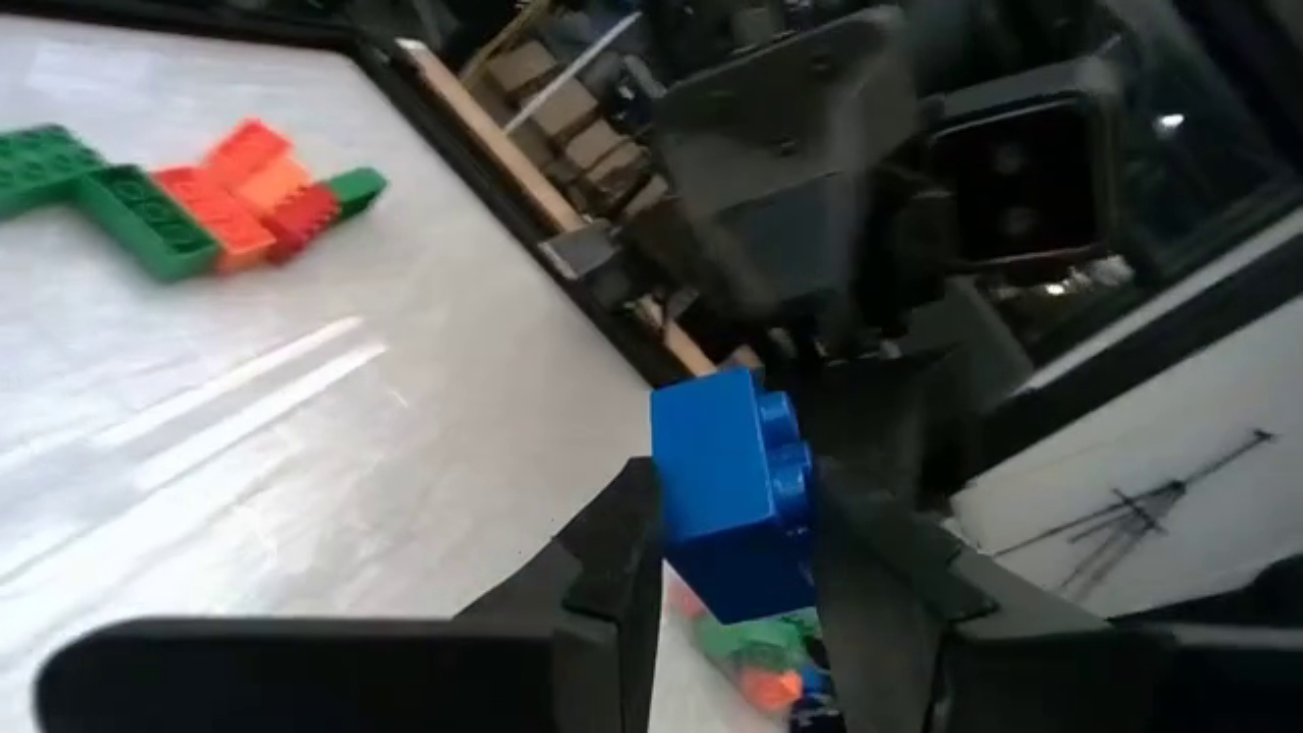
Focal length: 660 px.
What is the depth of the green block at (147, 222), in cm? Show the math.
Actual size ≈ 3.8 cm
Endpoints: (125, 247), (170, 199)
Apparent size = √((170 − 125)² + (247 − 199)²) = 66 px
Distance = focal length × actual size ÷ apparent size = 660 × 3.8 ÷ 66 = 38.0 cm
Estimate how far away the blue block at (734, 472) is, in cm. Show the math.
Actual size ≈ 4.3 cm
Endpoints: (721, 373), (753, 618)
Apparent size = √((753 − 721)² + (618 − 373)²) = 247 px
Distance = focal length × actual size ÷ apparent size = 660 × 4.3 ÷ 247 = 11.5 cm
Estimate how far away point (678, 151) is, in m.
0.162
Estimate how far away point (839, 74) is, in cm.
15.0
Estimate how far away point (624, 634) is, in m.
0.063
